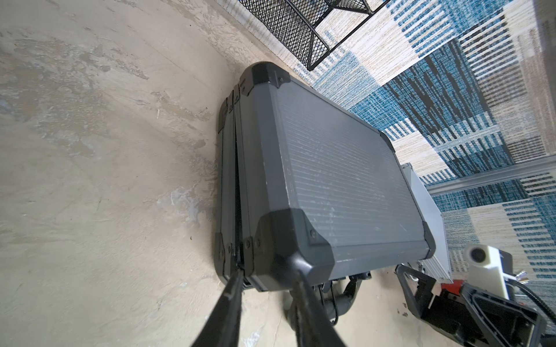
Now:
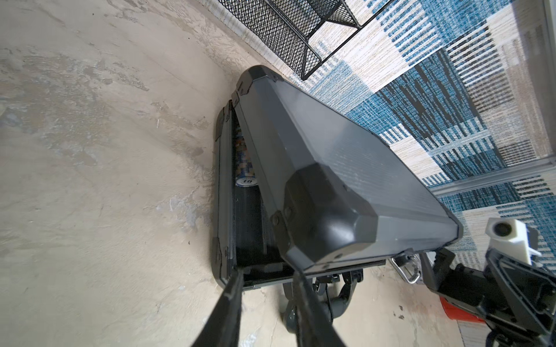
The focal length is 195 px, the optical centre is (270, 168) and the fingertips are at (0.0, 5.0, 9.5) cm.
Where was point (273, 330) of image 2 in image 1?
[277, 328]
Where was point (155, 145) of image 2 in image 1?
[155, 136]
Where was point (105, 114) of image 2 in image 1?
[103, 103]
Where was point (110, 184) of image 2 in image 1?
[108, 176]
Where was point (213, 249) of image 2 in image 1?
[215, 245]
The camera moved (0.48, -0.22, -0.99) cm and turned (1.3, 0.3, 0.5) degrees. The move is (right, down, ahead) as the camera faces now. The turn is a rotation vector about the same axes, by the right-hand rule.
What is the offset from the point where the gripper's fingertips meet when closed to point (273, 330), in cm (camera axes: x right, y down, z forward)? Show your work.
Same point in image 1: (277, 328)
Lens distortion: small
Without the rotation = (277, 328) rotated by (-1.3, -0.3, -0.5) degrees = (278, 335)
Disparity in x = 278 − 273 = 5 px, too small to triangulate
Depth ≈ 23.5 cm
Right of the camera ≈ 0.4 cm
Down from the camera ≈ 18.3 cm
Offset = (right, down, depth) − fingertips = (0.4, 18.3, 23.5) − (0.0, 5.0, 9.5) = (0.4, 13.3, 14.0) cm
If I closed now, would that point be between the fingertips? no
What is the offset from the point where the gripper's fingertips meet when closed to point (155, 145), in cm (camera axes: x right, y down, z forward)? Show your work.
Same point in image 1: (155, 136)
Lens distortion: small
Without the rotation = (155, 136) rotated by (-1.3, -0.3, -0.5) degrees = (154, 141)
Disparity in y = 141 − 145 = -4 px, too small to triangulate
Depth ≈ 22.7 cm
Right of the camera = (x − centre x) × depth / focal length = (155 − 270) × 22.7 / 195 = -13.4 cm
Down from the camera = (y − centre y) × depth / focal length = (145 − 168) × 22.7 / 195 = -2.7 cm
Offset = (right, down, depth) − fingertips = (-13.4, -2.7, 22.7) − (0.0, 5.0, 9.5) = (-13.4, -7.7, 13.2) cm
If I closed now, would that point be between the fingertips? no
